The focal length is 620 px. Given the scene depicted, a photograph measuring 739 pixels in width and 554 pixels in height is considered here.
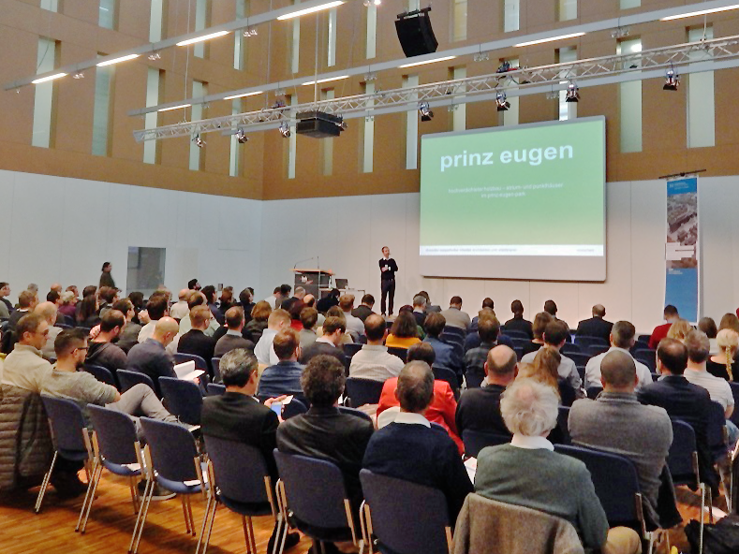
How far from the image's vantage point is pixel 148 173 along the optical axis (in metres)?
14.5

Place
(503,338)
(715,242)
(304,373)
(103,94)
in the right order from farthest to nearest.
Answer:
(103,94) > (715,242) > (503,338) > (304,373)

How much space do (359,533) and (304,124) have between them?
29.4 feet

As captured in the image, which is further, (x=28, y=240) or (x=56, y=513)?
(x=28, y=240)

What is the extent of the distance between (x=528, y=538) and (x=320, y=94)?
15.7m

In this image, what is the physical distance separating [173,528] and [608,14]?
12548 millimetres

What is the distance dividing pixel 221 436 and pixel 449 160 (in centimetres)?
1135

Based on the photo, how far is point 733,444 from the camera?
4.46 meters

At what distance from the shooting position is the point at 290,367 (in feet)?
14.1

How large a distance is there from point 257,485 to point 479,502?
1377 millimetres

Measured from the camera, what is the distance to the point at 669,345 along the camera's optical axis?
11.9ft

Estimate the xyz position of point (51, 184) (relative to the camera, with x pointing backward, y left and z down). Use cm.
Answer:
(-1286, 670, -194)

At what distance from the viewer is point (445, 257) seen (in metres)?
13.7

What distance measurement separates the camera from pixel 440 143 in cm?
1377

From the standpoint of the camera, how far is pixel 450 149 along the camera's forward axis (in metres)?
13.6

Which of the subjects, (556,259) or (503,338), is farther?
(556,259)

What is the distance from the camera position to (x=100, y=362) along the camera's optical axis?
4855 mm

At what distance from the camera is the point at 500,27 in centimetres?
1369

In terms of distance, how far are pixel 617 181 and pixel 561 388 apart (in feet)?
29.7

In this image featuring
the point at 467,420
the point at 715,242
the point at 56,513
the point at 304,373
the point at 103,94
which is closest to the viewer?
the point at 304,373

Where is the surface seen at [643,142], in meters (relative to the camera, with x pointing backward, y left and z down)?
(-12.05, -5.24, -2.57)

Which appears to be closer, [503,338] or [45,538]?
[45,538]

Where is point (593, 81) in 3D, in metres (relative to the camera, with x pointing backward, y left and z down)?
(-10.22, -3.63, -3.17)
